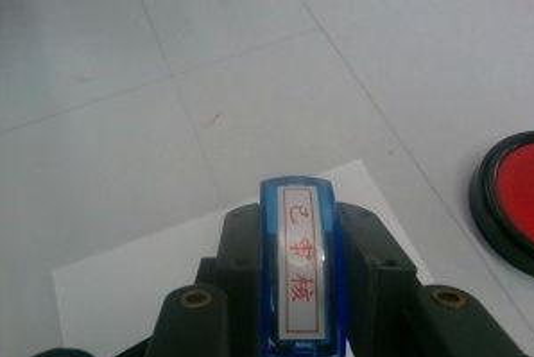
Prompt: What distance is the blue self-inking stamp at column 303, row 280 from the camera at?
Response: 3.3 inches

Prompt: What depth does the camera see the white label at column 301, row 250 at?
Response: 3.3 inches

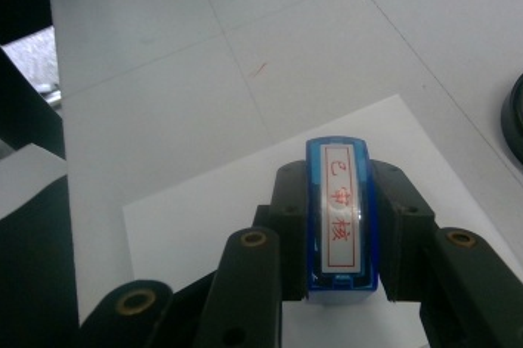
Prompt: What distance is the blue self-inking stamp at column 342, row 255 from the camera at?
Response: 3.3 inches

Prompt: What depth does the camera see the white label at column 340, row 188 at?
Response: 3.4 inches

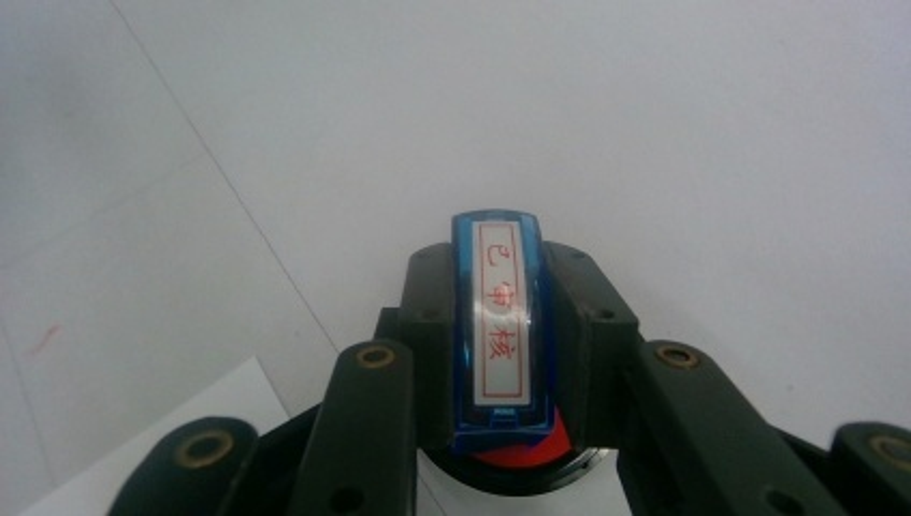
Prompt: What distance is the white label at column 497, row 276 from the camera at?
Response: 3.5 inches

